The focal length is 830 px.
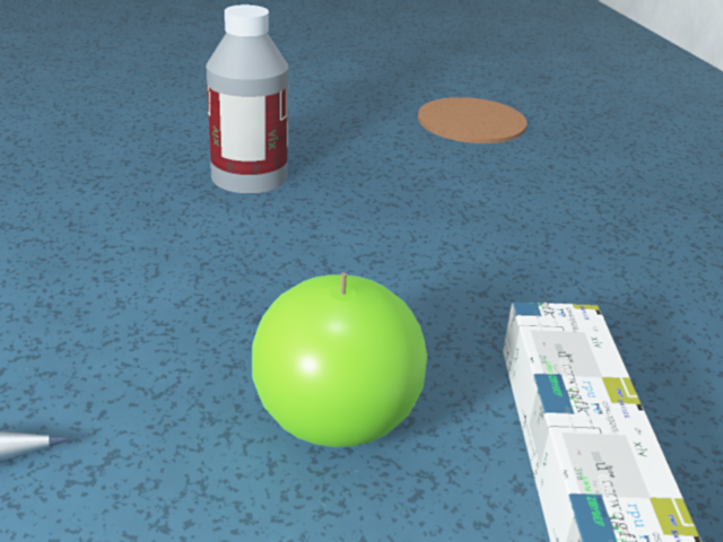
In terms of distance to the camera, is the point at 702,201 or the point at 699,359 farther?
the point at 702,201

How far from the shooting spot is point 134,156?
0.657 meters

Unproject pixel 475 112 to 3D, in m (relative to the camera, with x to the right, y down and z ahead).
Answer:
(0.104, -0.146, 0.765)

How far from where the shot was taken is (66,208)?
0.580 metres

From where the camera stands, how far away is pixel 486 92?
823 millimetres

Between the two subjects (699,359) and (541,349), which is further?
(699,359)

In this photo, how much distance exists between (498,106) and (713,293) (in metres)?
0.313

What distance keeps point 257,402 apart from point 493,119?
0.426 metres

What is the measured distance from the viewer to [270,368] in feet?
1.201

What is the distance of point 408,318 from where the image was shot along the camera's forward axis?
1.245ft

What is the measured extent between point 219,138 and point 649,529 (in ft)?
1.309

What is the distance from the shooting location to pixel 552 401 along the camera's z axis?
38.3 cm

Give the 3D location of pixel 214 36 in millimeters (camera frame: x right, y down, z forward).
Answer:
(-166, -263, 928)

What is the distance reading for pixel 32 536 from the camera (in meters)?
0.344

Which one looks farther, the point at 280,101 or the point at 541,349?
the point at 280,101

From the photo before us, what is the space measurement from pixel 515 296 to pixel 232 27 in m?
0.263

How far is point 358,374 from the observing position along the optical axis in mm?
355

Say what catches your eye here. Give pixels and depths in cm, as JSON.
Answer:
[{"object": "bottle", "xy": [247, 105], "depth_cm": 57.7}, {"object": "coaster", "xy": [472, 120], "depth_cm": 74.9}]
